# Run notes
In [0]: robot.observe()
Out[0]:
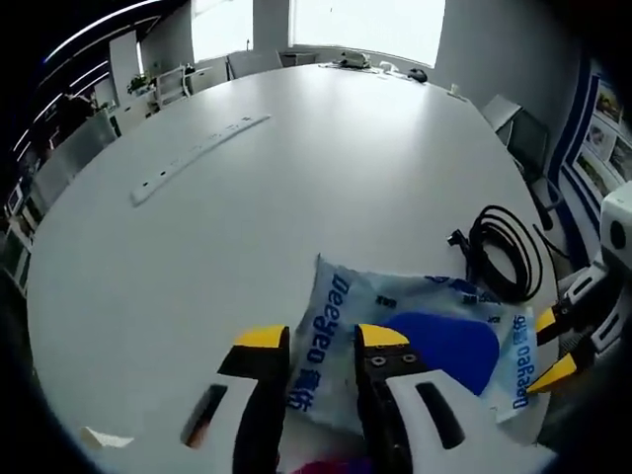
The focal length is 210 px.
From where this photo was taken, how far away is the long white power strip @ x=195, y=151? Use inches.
Around 10.8 in

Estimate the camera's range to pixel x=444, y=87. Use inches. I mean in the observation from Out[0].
Around 56.1 in

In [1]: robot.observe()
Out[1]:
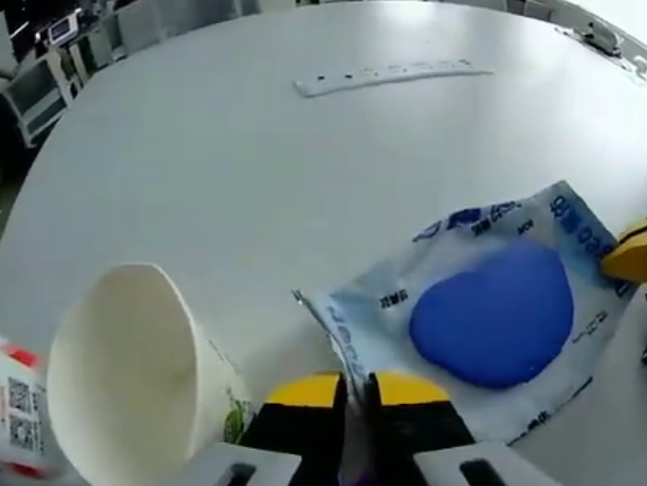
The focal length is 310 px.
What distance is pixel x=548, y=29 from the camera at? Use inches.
Around 28.6 in

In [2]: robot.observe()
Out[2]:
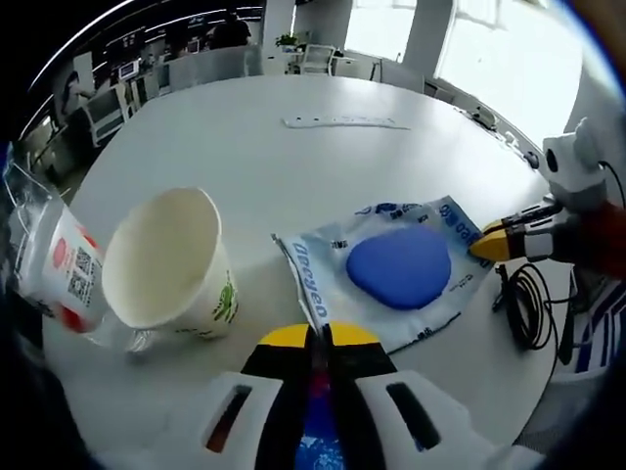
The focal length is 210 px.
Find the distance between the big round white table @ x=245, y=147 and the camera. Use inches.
Around 10.4 in

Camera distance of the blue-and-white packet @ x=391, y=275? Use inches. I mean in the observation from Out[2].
Around 6.1 in

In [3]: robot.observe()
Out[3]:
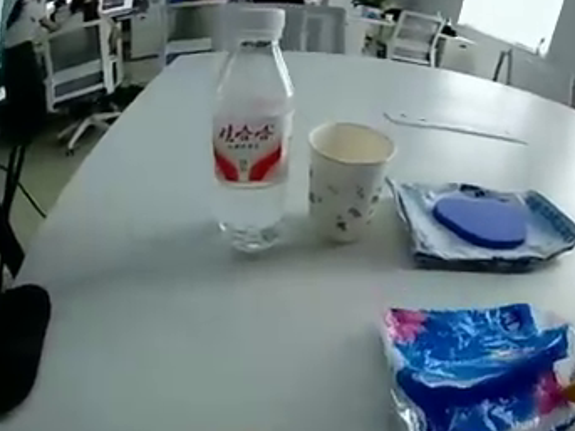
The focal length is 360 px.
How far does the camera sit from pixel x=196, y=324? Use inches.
Around 8.7 in

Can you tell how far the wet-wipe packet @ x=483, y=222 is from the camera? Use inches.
Around 12.1 in

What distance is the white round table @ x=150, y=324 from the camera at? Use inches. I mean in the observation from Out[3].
Around 8.6 in

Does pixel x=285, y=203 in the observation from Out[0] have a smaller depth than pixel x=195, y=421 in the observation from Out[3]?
No

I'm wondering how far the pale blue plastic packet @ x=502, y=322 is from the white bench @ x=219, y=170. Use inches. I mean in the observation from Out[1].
Around 9.0 in

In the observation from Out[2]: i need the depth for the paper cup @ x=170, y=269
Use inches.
Around 4.3 in

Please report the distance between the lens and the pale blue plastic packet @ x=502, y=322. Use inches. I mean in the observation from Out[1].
Around 5.3 in

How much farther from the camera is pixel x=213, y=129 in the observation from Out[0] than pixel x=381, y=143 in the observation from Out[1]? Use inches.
3.3 in

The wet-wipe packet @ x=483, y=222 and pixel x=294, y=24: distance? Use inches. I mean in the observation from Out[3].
Around 38.4 in

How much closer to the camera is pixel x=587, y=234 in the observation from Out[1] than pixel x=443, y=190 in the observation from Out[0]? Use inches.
3.7 in

